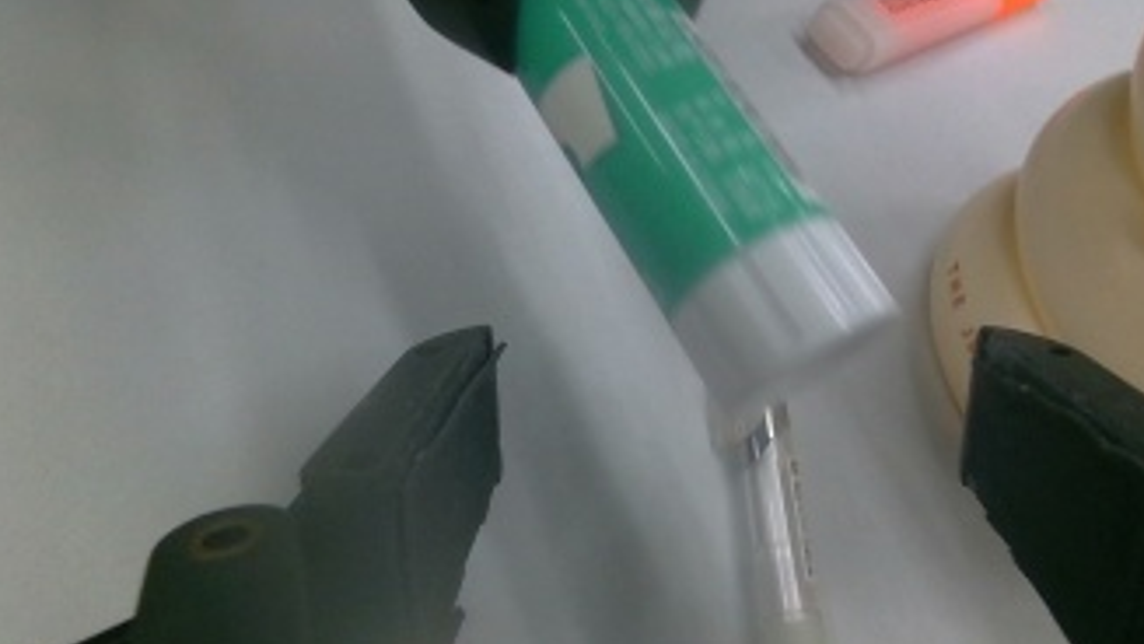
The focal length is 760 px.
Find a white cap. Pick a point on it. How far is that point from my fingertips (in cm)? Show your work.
Where the fingertips would meet: at (723, 372), depth ≈ 11.2 cm
White cap: at (785, 306), depth ≈ 8.4 cm
Forward = object depth − fingertip depth = 8.4 − 11.2 = -2.8 cm
Right of the fingertips ≈ 0.5 cm
Down from the fingertips ≈ -0.9 cm
Straight-line distance = √(forward² + right² + down²) = √((-2.8)² + 0.5² + (-0.9)²) = 3.0 cm
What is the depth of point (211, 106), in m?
0.17
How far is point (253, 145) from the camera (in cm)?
16.3
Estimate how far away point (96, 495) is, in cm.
12.3
